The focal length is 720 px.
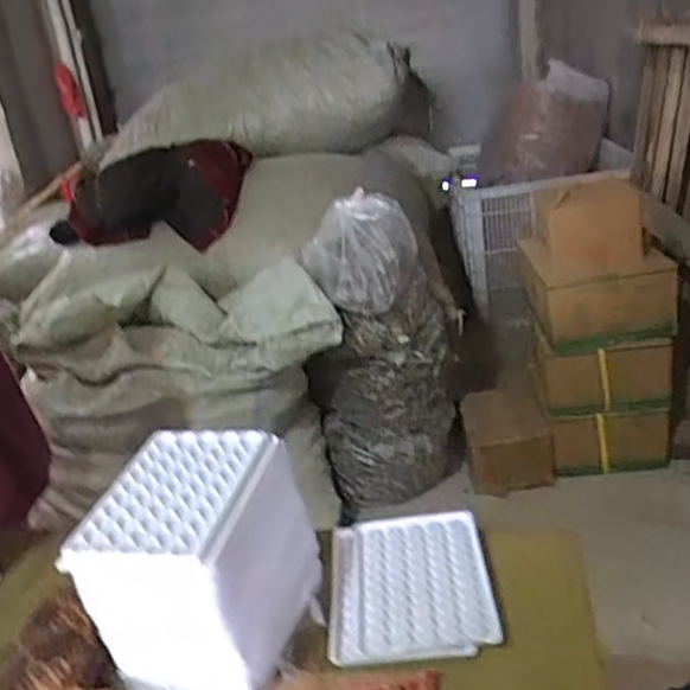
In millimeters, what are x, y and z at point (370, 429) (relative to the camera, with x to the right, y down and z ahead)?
(63, 211, 1795)

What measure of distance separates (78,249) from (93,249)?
0.044m

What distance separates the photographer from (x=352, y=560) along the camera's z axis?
0.550 m

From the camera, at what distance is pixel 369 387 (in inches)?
68.05

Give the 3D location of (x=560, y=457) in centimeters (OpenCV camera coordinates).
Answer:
(55.5, 28.9, 186.4)

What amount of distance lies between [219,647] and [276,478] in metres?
0.114

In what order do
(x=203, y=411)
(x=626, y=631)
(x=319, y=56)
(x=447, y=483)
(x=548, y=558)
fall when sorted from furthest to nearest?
(x=319, y=56)
(x=447, y=483)
(x=203, y=411)
(x=626, y=631)
(x=548, y=558)

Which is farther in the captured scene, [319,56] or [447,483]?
[319,56]

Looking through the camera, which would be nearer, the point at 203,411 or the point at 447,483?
the point at 203,411

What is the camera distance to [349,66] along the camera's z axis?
2776 mm

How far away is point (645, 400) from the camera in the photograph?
5.741 feet

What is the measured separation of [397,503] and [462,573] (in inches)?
51.29

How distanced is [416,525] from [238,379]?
1.086 meters

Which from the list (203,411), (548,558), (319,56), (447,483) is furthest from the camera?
(319,56)

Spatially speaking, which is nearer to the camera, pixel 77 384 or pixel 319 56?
pixel 77 384

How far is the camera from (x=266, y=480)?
47.8 centimetres

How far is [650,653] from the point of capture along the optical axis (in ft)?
4.297

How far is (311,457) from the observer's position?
1.714 meters

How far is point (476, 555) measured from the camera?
1.737 ft

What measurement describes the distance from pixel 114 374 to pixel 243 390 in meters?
0.284

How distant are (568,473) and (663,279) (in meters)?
0.549

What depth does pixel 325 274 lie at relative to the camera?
1.703 meters

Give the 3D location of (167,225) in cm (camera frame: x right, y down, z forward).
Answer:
(-52.4, -35.2, 213.5)
